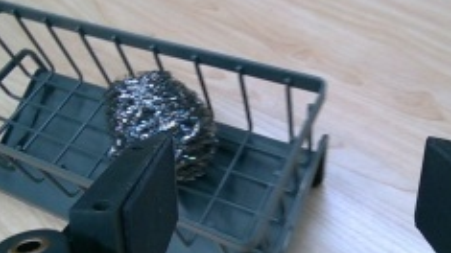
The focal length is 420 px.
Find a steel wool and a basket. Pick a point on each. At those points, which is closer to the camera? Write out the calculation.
Steel wool: at (160, 117), depth: about 20.0 cm
Basket: at (118, 41), depth: about 24.1 cm
Compare the depths: 20.0 < 24.1
Answer: steel wool
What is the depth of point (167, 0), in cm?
41.2
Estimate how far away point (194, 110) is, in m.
0.210
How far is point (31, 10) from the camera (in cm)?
25.7
